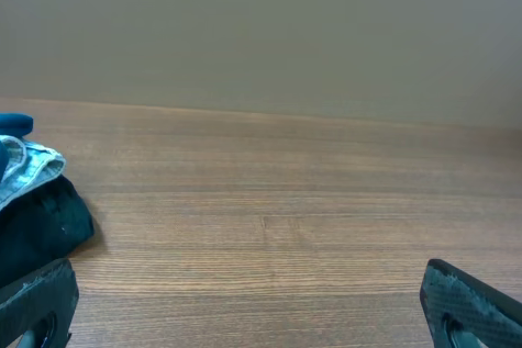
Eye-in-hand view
Prompt: What distance along the pointing axis separates the jaws from the black garment located at (43,225)?
Response: 16.3 cm.

Prompt: does the gripper need to shift left to line up with the black garment located at (43,225)
Reply YES or NO.
Response: YES.

Prompt: Is the blue fabric located at (11,124) left or right of the robot hand?
Response: Left.

